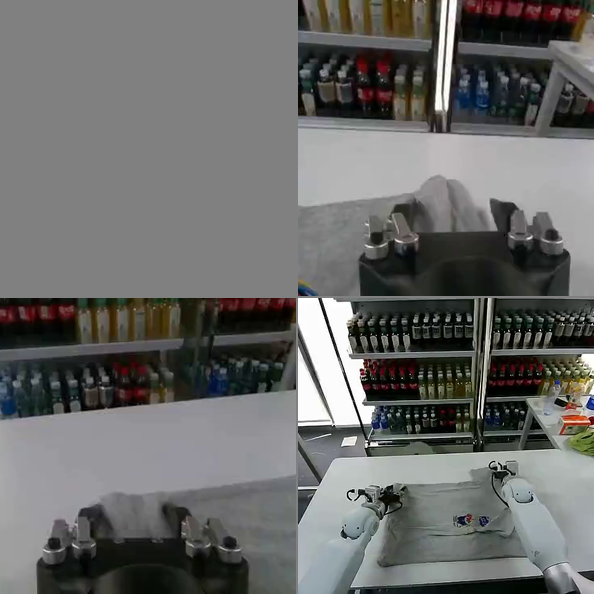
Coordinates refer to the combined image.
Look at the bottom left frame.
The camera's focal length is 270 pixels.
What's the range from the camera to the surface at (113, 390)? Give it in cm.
116.9
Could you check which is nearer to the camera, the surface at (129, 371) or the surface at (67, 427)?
surface at (67, 427)
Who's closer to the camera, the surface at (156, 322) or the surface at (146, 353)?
surface at (156, 322)
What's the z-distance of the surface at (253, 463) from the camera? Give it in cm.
30.5
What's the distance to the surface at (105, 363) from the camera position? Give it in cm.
127.1
